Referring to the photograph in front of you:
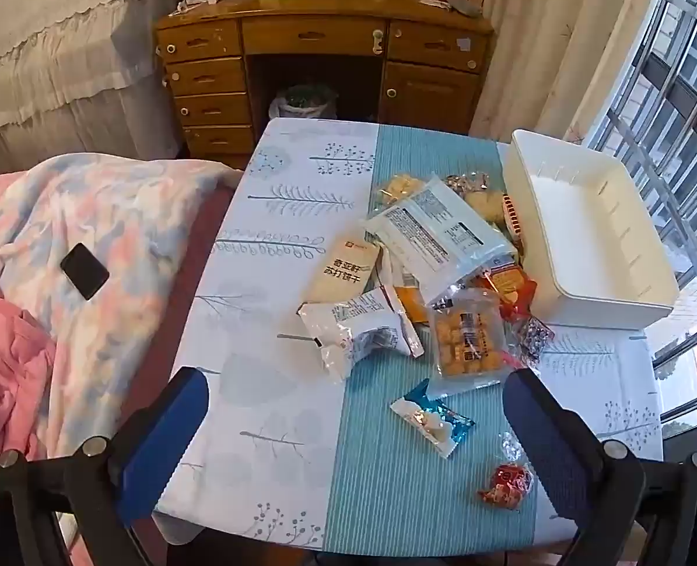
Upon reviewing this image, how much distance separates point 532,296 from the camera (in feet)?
1.342

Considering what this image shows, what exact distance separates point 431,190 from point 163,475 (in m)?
0.450

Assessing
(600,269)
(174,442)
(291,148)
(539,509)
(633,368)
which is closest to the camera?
(174,442)

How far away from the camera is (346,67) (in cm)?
136.8

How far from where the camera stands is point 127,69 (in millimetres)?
972

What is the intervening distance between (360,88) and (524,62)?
94.7 cm

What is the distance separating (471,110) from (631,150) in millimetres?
661

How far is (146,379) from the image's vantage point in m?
0.503

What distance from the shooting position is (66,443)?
39.7 cm

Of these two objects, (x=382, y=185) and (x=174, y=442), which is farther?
(x=382, y=185)

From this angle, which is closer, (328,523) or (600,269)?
(328,523)

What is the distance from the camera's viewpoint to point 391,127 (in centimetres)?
62.2

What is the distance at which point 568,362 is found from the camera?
394 millimetres

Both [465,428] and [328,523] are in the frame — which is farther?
[465,428]

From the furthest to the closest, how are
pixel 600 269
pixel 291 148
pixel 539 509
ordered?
pixel 291 148 > pixel 600 269 > pixel 539 509

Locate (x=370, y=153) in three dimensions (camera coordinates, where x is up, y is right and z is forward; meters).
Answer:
(0.217, 0.036, 0.578)

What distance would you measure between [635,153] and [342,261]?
2.453 ft

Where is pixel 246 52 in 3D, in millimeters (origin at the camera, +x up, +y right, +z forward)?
(797, -359, 1031)

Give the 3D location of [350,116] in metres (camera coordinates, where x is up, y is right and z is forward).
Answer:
(0.772, 0.007, 1.553)

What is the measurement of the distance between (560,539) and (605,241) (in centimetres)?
47.4

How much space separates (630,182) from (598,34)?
28.6 cm

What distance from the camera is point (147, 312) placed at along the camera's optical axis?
0.543m

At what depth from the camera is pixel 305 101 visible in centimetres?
140.6
